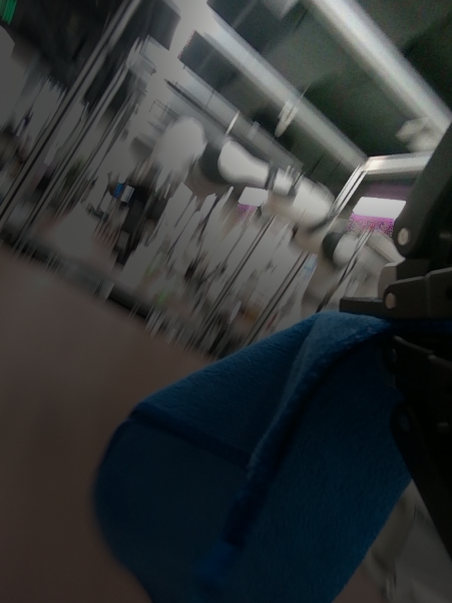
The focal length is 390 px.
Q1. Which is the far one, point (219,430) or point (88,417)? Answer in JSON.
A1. {"result": "point (88,417)"}

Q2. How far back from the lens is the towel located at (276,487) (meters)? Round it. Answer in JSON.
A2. {"result_m": 0.18}

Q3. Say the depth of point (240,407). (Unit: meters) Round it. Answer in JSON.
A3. {"result_m": 0.22}

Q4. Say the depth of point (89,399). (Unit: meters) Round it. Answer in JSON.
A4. {"result_m": 0.73}

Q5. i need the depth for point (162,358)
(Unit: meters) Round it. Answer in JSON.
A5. {"result_m": 1.05}

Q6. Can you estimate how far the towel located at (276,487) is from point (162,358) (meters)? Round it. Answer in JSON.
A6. {"result_m": 0.89}

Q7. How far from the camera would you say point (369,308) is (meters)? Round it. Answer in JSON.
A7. {"result_m": 0.14}

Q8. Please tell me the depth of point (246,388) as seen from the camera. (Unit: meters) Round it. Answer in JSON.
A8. {"result_m": 0.22}

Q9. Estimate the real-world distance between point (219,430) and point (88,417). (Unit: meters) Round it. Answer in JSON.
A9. {"result_m": 0.55}

